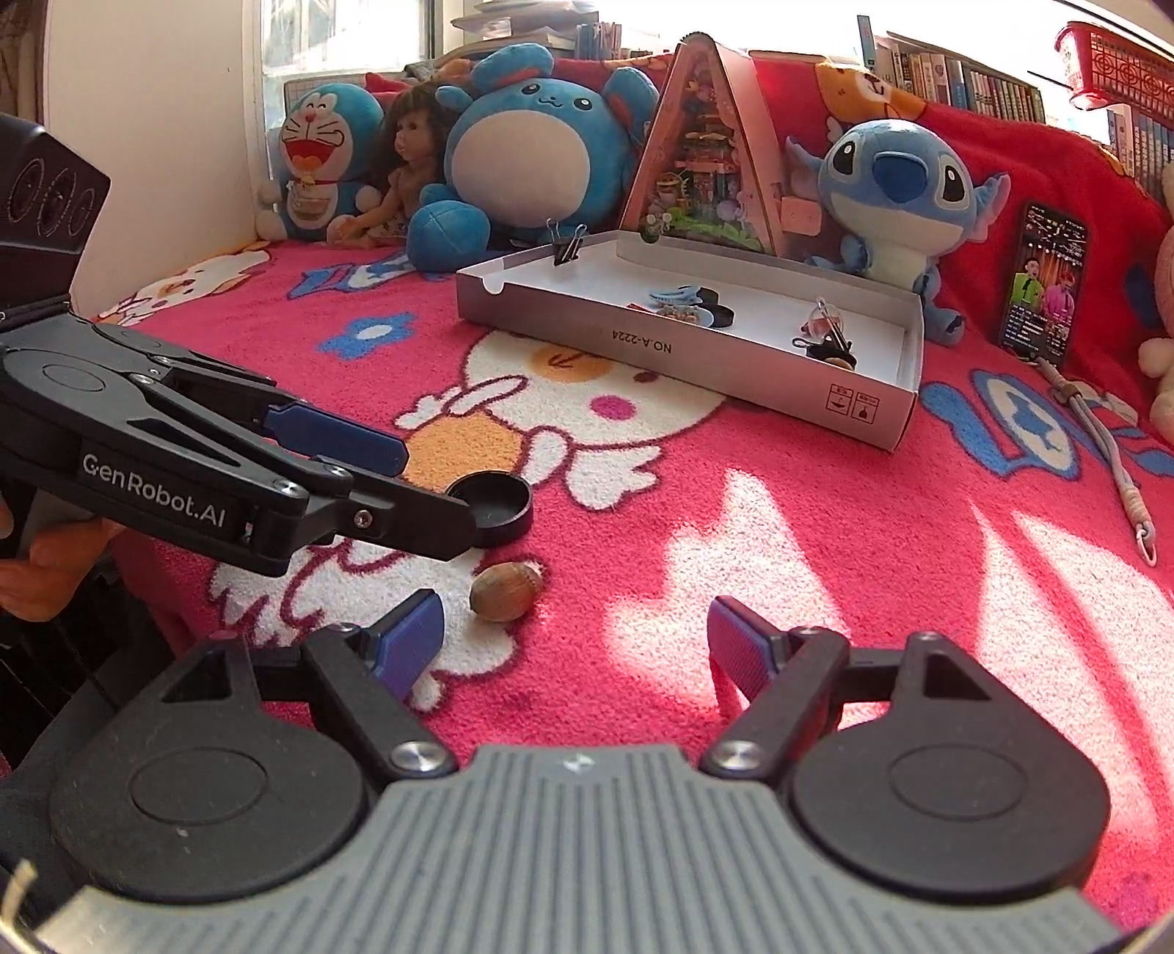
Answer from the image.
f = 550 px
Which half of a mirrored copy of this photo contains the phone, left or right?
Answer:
left
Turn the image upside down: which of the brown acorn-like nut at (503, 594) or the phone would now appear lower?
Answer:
the phone
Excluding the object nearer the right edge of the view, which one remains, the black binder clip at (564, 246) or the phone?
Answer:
the black binder clip
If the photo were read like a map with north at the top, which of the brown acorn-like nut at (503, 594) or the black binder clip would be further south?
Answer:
the brown acorn-like nut
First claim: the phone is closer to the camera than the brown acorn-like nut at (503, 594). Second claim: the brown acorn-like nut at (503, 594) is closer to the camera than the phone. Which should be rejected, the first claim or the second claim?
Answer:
the first claim
